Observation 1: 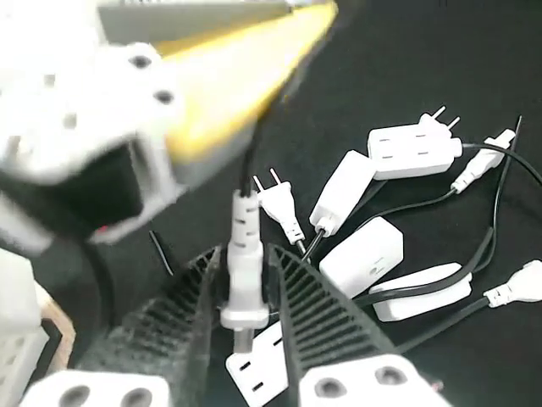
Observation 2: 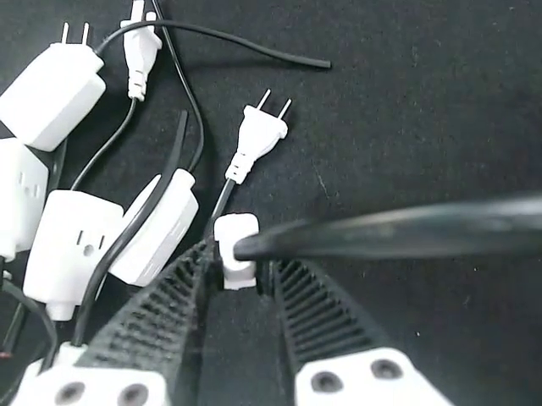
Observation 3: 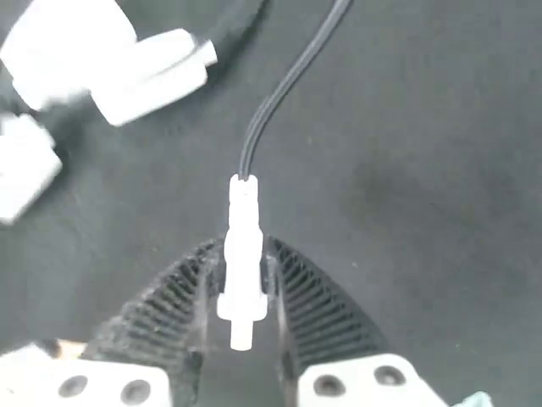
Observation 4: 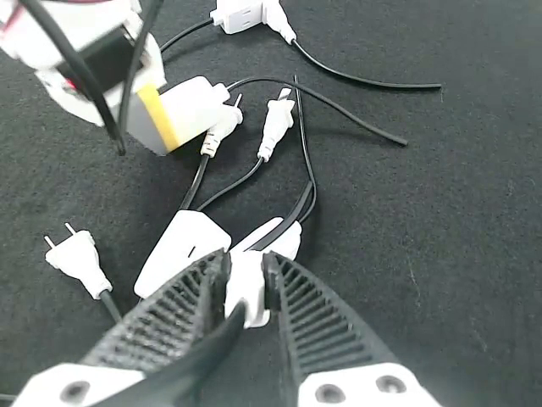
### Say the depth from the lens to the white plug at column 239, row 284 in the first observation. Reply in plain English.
The camera is 12.3 cm from the white plug at column 239, row 284 in the first observation.

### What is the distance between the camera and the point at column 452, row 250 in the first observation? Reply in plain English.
24.5 cm.

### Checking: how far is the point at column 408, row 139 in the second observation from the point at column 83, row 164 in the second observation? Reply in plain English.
~17.1 cm

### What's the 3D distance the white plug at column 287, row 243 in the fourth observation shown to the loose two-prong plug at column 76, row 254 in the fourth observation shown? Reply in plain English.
Roughly 11.1 cm in a straight line.

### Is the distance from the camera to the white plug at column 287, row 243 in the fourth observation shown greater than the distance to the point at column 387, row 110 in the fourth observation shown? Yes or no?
no

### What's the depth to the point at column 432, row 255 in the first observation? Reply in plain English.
24.4 cm from the camera.

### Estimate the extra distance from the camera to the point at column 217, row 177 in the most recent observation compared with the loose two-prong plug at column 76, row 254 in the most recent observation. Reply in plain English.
3.8 cm behind.

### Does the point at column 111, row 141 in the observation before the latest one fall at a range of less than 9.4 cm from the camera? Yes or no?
no

